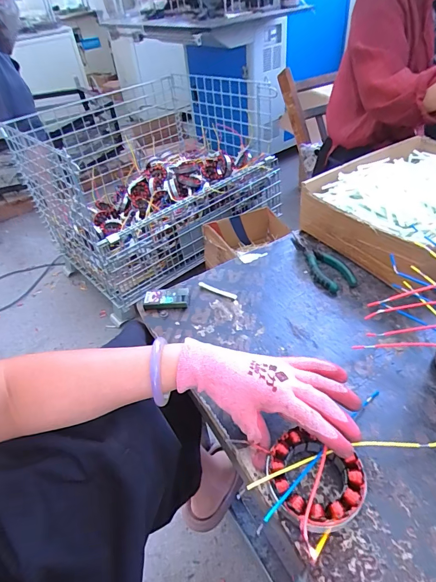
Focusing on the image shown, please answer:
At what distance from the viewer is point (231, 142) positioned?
1.532 meters

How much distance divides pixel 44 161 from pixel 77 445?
1.105 meters

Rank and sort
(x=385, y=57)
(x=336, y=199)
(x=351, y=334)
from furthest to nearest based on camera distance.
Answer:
1. (x=385, y=57)
2. (x=336, y=199)
3. (x=351, y=334)

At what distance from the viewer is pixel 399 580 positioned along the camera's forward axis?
293 millimetres

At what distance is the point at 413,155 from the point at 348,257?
281 mm

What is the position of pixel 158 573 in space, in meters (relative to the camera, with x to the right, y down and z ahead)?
(-0.126, 0.597, 0.768)

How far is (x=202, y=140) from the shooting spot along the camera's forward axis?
66.46 inches

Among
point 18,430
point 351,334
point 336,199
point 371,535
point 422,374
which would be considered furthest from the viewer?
point 336,199

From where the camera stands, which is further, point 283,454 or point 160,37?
point 160,37

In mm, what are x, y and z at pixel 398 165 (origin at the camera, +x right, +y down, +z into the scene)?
(338, -235, 677)

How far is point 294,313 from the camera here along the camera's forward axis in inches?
20.41

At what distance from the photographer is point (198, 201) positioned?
1273 millimetres

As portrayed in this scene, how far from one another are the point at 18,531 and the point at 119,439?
118 mm

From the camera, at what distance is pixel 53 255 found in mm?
1737

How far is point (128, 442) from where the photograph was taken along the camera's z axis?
14.72 inches

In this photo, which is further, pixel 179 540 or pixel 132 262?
pixel 132 262

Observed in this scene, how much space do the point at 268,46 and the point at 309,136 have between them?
0.865 m

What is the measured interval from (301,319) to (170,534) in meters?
0.643

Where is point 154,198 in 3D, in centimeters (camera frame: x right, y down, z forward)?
(-22.5, -32.5, 127.7)

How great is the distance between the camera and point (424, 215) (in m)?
0.526

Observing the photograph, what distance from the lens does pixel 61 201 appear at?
127.9 centimetres

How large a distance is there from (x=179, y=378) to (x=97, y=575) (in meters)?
0.227

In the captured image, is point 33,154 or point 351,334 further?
point 33,154
